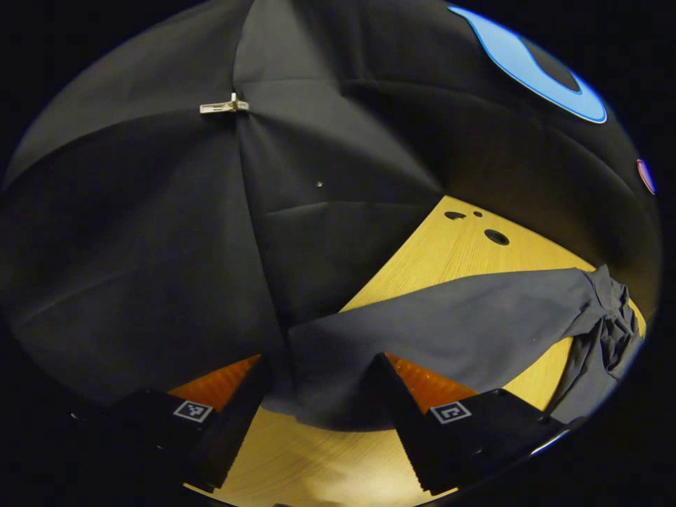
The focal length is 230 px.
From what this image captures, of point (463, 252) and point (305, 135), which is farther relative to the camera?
point (305, 135)

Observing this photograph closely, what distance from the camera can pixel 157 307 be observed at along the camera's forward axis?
32.3 centimetres

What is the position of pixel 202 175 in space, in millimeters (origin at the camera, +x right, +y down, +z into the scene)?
(-231, -156, 318)

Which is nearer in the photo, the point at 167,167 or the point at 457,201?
the point at 167,167

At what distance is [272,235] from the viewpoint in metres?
0.471

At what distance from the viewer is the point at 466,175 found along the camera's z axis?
405 mm

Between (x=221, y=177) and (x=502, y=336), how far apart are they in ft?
1.625

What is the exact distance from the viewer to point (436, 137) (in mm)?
368

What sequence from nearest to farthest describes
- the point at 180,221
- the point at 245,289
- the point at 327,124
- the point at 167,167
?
the point at 167,167 → the point at 180,221 → the point at 327,124 → the point at 245,289

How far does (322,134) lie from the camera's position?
39.5cm

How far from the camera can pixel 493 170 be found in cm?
35.3

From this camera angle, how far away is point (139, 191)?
0.240 metres

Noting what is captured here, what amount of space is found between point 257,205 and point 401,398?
1.421 ft

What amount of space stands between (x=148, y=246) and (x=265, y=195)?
253mm

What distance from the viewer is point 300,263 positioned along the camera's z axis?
1.711 feet

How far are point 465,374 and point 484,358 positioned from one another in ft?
0.105

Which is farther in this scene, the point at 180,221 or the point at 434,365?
the point at 180,221

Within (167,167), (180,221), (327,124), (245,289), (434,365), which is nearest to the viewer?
(434,365)

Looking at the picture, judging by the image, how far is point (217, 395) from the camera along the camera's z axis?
8.2cm

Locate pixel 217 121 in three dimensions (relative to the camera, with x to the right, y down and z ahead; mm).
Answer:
(-205, -266, 289)

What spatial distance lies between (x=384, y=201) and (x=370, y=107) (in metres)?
0.247

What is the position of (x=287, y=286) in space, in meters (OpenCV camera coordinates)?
(-0.124, 0.094, 0.543)

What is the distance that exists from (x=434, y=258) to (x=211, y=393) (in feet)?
1.071
